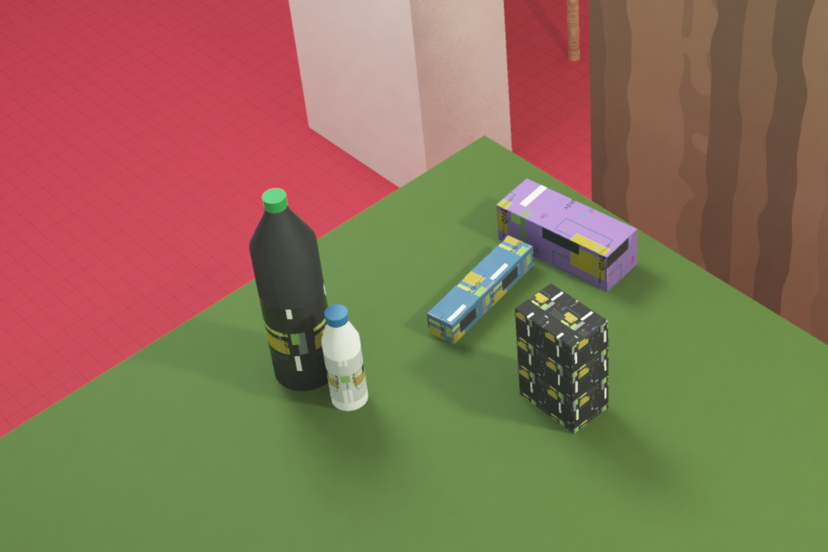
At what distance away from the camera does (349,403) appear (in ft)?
7.149

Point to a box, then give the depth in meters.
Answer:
(562, 357), 2.045 meters

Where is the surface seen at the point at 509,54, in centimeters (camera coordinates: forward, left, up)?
(407.3, -23.8, 55.3)

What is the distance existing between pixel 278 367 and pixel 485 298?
0.308 metres

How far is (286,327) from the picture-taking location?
2.141 metres

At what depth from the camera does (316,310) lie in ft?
7.025

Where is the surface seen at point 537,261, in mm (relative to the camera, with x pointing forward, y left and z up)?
(2374, -180, 21)

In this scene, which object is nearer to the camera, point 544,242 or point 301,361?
point 301,361

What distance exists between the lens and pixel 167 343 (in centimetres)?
231.4

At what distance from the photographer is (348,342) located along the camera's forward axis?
6.928 ft

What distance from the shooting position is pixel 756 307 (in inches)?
89.27

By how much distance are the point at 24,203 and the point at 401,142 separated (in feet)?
2.988

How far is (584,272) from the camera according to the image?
91.48 inches

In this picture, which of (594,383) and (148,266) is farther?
(148,266)

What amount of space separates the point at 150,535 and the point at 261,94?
2.125 m

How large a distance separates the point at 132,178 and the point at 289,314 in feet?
5.926

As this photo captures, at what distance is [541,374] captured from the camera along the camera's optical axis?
2111mm
